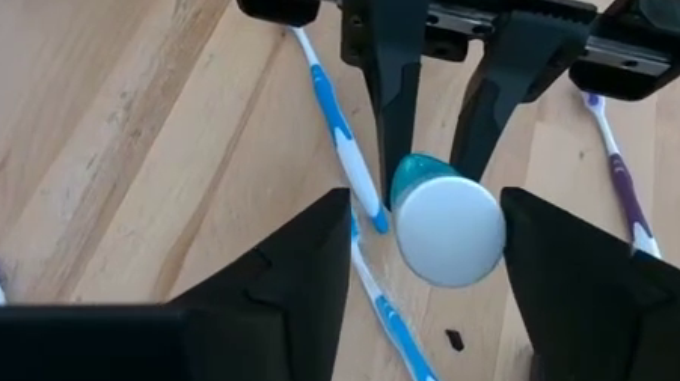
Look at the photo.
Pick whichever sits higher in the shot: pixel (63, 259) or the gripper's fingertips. the gripper's fingertips
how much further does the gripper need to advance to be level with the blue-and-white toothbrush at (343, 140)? 7.4 inches
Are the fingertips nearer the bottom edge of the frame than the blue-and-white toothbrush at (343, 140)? yes
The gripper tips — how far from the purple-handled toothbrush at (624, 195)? 10.7 inches
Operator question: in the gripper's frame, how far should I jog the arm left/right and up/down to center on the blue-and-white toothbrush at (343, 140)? left: 1.3 inches, down: 2.5 inches
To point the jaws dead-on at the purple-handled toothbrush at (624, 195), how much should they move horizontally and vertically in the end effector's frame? right: 6.2 inches, down: 4.2 inches
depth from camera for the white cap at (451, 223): 3.9 inches
